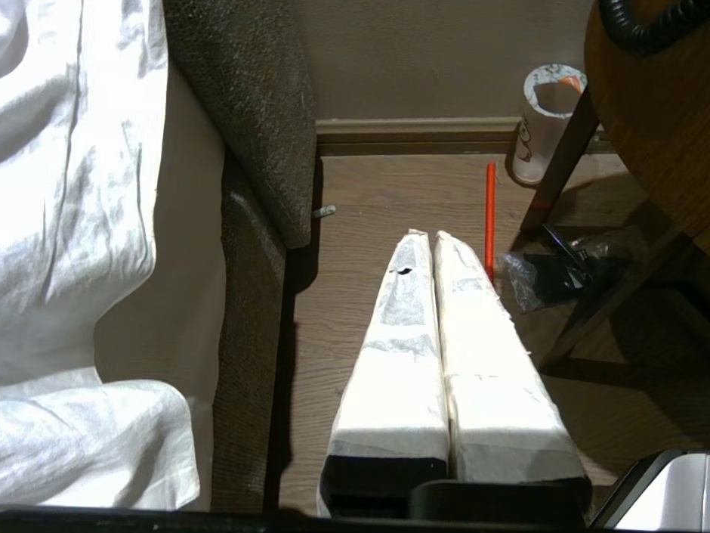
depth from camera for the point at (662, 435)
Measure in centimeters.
64 cm.
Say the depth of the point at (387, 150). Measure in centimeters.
91 cm.
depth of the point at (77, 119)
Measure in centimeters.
23 cm.
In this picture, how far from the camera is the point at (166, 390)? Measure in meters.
0.22 m.
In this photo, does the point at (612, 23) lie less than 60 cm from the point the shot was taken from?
Yes.
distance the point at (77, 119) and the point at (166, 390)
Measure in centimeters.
13 cm.
